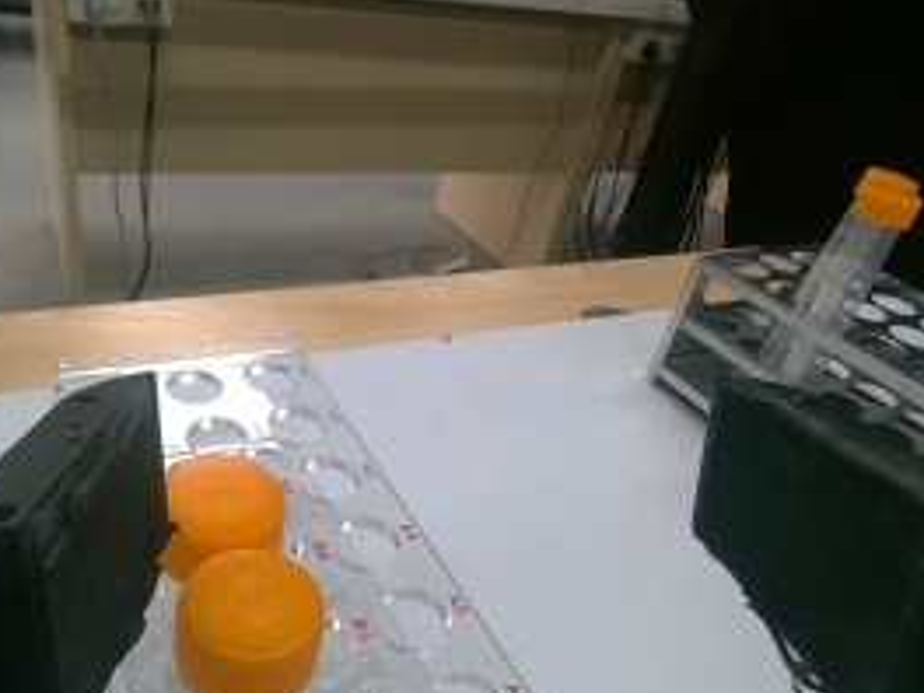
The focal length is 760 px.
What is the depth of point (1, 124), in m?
2.547
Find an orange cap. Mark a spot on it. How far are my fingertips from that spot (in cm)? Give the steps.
Where the fingertips would meet: at (419, 422), depth ≈ 11.2 cm
Orange cap: at (253, 610), depth ≈ 10.4 cm
Forward = object depth - fingertip depth = 10.4 - 11.2 = -0.8 cm
Right of the fingertips ≈ -2.3 cm
Down from the fingertips ≈ 2.6 cm
Straight-line distance = √(forward² + right² + down²) = √((-0.8)² + (-2.3)² + 2.6²) = 3.6 cm
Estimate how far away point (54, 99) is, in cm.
140.0
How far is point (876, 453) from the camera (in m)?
0.074
